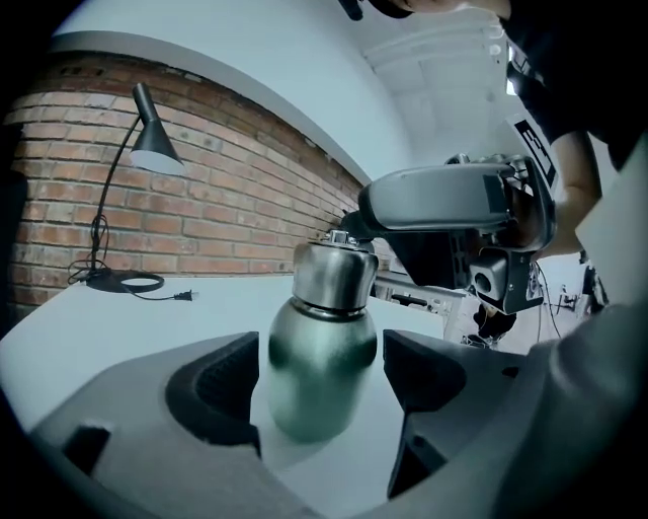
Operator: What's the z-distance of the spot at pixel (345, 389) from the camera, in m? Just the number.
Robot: 0.072
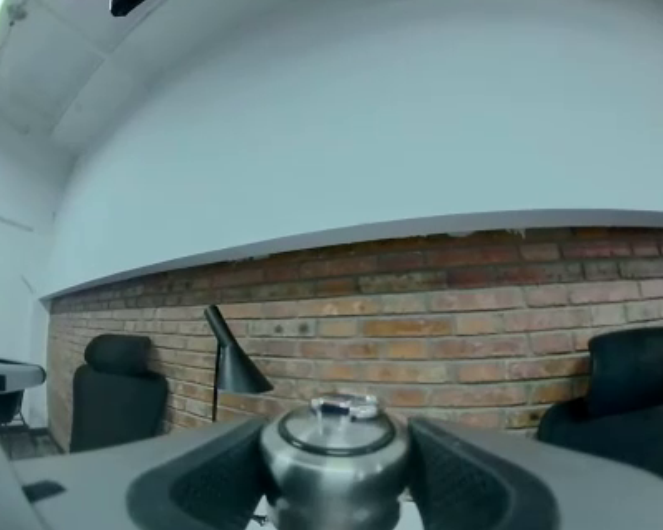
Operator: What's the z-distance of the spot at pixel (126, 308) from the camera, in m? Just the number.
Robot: 1.087
